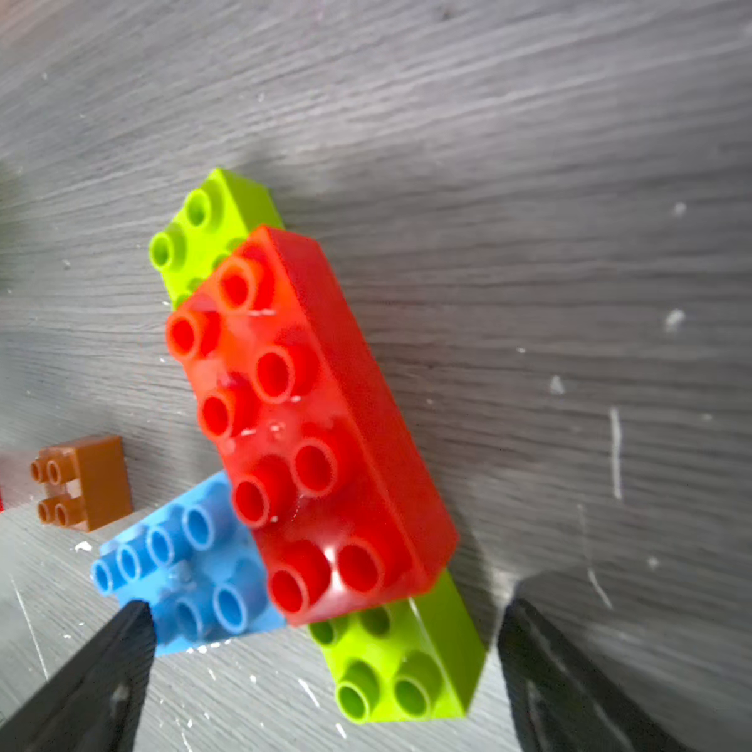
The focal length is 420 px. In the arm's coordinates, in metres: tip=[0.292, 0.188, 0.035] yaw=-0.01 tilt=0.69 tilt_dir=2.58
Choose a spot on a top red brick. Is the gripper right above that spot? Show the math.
Top red brick: pixel (337, 502)
Spot straight below the gripper: (336, 619)
Offset right in the image ≈ 0.007 m
Offset up in the image ≈ 0.030 m
Image right, in the arm's axes = (cos(yaw), sin(yaw)) = (cos(-0.01), sin(-0.01)) = (1.000, -0.010)
Image up, in the arm's axes = (-sin(yaw), cos(yaw)) = (0.010, 1.000)
Move = offset right * image right + offset up * image up = 0.007 * (1.000, -0.010) + 0.030 * (0.010, 1.000) = (0.007, 0.030) m
Goal = tip + move = (0.292, 0.188) + (0.007, 0.030) = (0.299, 0.218) m
Distance to move = sqrt(0.007^2 + 0.030^2) = 0.031 m
Lined up (within 0.02 m)? 0.031 >= 0.02, so no
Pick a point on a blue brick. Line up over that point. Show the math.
Blue brick: pixel (182, 562)
Spot straight below the gripper: (336, 619)
Offset right in the image ≈ -0.035 m
Offset up in the image ≈ 0.008 m
Image right, in the arm's axes = (cos(yaw), sin(yaw)) = (cos(-0.01), sin(-0.01)) = (1.000, -0.010)
Image up, in the arm's axes = (-sin(yaw), cos(yaw)) = (0.010, 1.000)
Move = offset right * image right + offset up * image up = -0.035 * (1.000, -0.010) + 0.008 * (0.010, 1.000) = (-0.035, 0.008) m
Goal = tip + move = (0.292, 0.188) + (-0.035, 0.008) = (0.257, 0.196) m
Distance to move = sqrt((-0.035)^2 + 0.008^2) = 0.036 m
Lined up already (within 0.02 m)? 0.036 >= 0.02, so no
